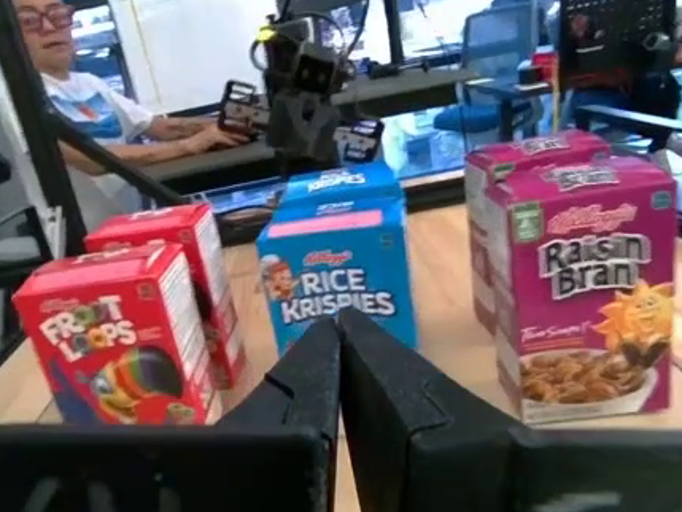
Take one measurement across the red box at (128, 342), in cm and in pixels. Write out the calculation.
Real span: about 8.0 cm
Endpoints: (41, 363), (199, 325)
Span in pixels = sqrt((199 - 41)^2 + (363 - 325)^2) = 163 px
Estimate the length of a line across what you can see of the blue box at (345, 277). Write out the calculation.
Real span: about 7.0 cm
Endpoints: (264, 285), (407, 271)
Span in pixels = sqrt((407 - 264)^2 + (285 - 271)^2) = 144 px
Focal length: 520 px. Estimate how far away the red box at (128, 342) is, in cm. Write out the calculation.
Depth = focal length * real span / span in pixels = 520 * 8.0 / 163 = 25.5 cm
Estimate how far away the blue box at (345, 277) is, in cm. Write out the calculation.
Depth = focal length * real span / span in pixels = 520 * 7.0 / 144 = 25.3 cm
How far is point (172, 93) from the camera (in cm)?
303.7
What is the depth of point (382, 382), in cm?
7.3
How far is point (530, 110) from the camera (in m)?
2.682
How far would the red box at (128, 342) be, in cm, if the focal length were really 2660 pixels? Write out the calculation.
Depth = focal length * real span / span in pixels = 2660 * 8.0 / 163 = 130.6 cm
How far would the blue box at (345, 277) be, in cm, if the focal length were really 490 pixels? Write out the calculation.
Depth = focal length * real span / span in pixels = 490 * 7.0 / 144 = 23.8 cm
